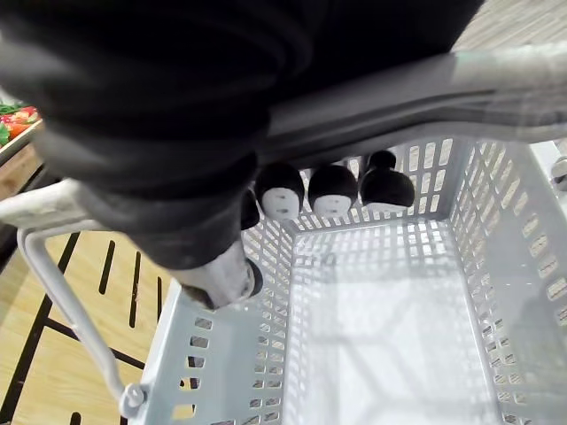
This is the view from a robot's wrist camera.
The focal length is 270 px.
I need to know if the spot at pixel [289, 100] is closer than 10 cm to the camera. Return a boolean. true
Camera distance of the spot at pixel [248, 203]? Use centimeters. 10.8
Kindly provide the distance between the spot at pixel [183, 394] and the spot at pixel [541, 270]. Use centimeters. 23.6
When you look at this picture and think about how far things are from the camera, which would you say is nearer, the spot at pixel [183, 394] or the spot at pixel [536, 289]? spot at pixel [536, 289]
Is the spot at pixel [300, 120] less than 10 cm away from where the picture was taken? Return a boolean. true
